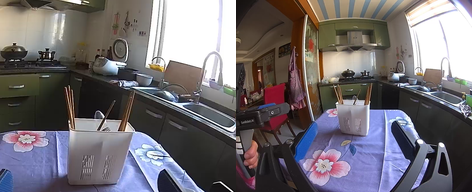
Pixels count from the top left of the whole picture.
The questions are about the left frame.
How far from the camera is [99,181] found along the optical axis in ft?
1.316

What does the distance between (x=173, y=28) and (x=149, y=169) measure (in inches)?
62.88

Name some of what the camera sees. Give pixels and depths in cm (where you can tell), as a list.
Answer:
- sink [209, 114]: 119.8 cm
- white plastic utensil holder [99, 154]: 37.4 cm
- dark-handled utensil [106, 115]

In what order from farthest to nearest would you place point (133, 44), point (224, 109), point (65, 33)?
point (65, 33) > point (133, 44) > point (224, 109)

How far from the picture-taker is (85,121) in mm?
406

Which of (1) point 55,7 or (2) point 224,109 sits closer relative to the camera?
(2) point 224,109

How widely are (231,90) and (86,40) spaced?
6.772 ft

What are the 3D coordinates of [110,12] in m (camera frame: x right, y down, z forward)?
(-0.055, -1.132, 2.189)

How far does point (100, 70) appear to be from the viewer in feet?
5.742

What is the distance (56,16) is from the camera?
2.195 meters

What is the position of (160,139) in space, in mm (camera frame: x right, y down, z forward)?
(268, 257, 1050)

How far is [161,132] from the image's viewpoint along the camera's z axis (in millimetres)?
1043

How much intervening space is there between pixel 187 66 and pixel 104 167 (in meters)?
1.378

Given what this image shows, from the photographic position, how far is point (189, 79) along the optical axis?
4.728ft

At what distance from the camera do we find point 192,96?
1.289m

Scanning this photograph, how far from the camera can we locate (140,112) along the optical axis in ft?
3.871

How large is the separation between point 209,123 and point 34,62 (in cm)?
197.5

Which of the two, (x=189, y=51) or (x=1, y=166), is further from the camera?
(x=189, y=51)
